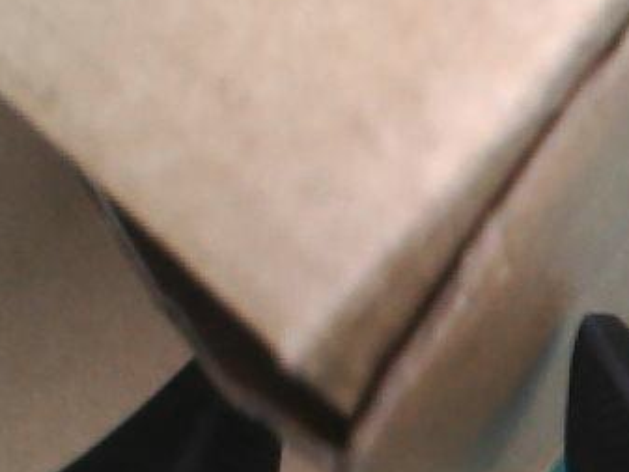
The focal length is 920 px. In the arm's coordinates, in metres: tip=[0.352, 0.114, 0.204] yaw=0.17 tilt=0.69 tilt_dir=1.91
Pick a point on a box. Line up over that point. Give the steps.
Box: pixel (420, 30)
Going straight down, the gripper lands at: (426, 378)
Offset right in the image ≈ 0.007 m
Offset up in the image ≈ 0.021 m
Image right, in the arm's axes = (cos(yaw), sin(yaw)) = (cos(0.17), sin(0.17)) = (0.986, 0.169)
Image up, in the arm's axes = (-sin(yaw), cos(yaw)) = (-0.169, 0.986)
Move = offset right · image right + offset up · image up = 0.007 · (0.986, 0.169) + 0.021 · (-0.169, 0.986) = (0.003, 0.022) m
Goal = tip + move = (0.352, 0.114) + (0.003, 0.022) = (0.355, 0.136) m
Length of the move = √(0.003² + 0.022²) = 0.022 m
Already lined up (within 0.02 m)? 0.022 ≥ 0.02, so no
